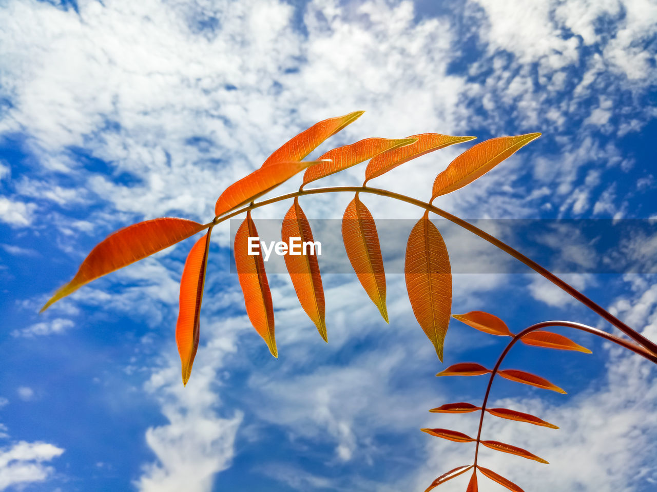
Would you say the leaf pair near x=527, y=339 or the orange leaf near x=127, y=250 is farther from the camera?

leaf pair

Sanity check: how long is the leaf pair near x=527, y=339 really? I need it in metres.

0.090

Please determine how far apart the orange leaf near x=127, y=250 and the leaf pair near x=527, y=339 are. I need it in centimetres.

24.7

